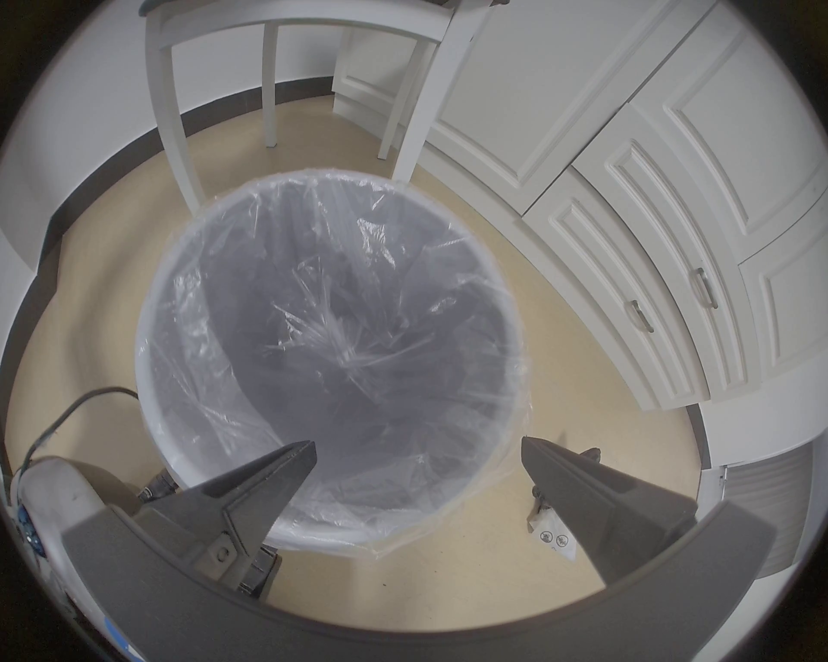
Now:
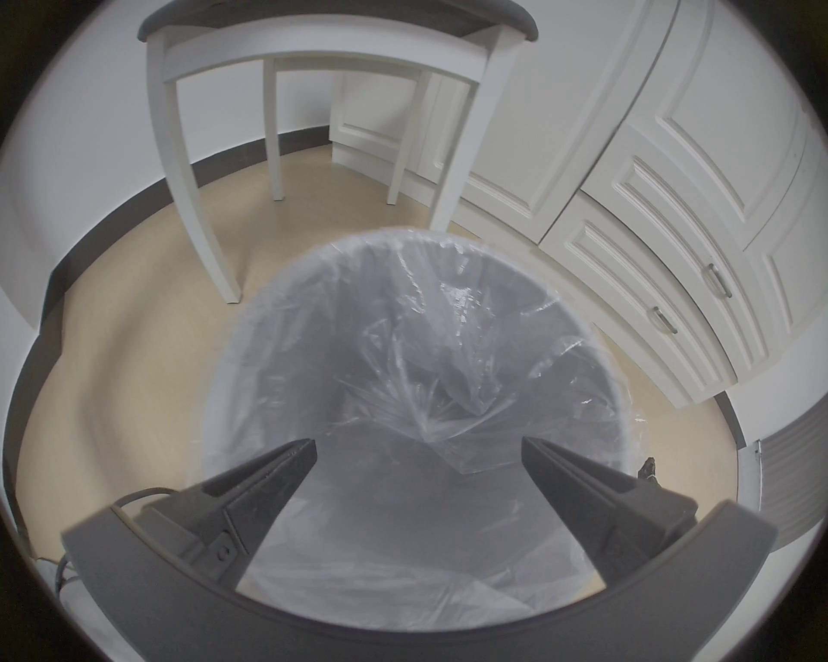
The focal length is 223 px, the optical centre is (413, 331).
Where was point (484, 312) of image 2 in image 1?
[398, 248]
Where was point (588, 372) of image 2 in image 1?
[486, 315]
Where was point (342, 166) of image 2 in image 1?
[341, 117]
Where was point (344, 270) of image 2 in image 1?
[266, 200]
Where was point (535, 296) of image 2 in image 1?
[441, 234]
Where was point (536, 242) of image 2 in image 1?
[520, 213]
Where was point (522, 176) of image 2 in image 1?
[513, 143]
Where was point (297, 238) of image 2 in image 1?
hidden
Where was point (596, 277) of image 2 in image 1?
[577, 258]
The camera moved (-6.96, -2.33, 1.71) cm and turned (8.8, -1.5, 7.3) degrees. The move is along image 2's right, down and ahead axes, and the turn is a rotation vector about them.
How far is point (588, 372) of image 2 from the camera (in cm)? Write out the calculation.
Match in image 1: (486, 315)
Lens distortion: too large to triangulate
Estimated depth ≈ 13.3 cm
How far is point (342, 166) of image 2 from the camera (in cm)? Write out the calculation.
Match in image 1: (341, 117)
Lens distortion: too large to triangulate
Estimated depth ≈ 69.8 cm
